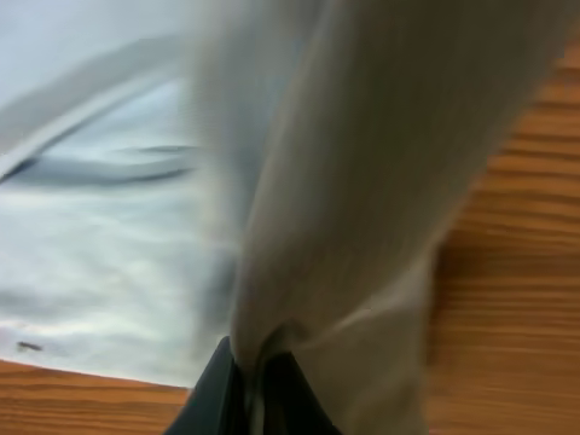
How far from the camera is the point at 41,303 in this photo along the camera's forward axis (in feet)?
0.572

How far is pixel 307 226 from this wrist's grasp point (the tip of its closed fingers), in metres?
0.051

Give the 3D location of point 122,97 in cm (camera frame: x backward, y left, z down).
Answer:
(-12.9, 5.7, -4.1)

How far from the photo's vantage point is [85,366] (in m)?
0.190

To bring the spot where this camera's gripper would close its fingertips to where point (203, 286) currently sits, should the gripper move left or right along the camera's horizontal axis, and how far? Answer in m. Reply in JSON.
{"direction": "left", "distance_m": 0.026}

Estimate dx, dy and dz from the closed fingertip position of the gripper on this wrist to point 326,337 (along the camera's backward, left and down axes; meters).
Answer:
(-0.061, -0.024, 0.013)

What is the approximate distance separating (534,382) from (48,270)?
206mm

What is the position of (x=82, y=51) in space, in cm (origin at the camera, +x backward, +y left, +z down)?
(-12.2, 6.8, -5.5)

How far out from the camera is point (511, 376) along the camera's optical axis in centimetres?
16.2

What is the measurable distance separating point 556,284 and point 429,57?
90 millimetres

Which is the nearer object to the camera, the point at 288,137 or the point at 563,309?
the point at 288,137

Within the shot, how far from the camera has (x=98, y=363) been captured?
0.614ft

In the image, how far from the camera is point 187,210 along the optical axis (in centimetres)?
14.3

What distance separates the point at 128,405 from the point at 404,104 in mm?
204

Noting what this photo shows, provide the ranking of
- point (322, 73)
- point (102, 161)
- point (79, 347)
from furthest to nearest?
point (79, 347), point (102, 161), point (322, 73)

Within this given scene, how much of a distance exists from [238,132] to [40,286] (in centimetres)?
12.2

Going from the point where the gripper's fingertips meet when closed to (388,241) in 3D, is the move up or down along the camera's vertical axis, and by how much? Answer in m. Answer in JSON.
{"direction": "up", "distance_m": 0.026}

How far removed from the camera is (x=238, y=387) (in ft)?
0.228

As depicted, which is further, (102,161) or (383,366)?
(383,366)

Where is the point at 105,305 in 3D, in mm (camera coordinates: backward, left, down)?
(-169, 83, 39)

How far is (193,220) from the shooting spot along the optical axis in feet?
0.474

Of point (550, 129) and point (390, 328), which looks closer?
point (550, 129)

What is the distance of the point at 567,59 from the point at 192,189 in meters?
0.116

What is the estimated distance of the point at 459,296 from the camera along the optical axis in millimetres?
149

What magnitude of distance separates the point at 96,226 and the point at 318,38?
0.109 m

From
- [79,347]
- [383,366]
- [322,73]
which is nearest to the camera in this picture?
[322,73]

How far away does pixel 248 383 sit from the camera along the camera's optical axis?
0.078 meters
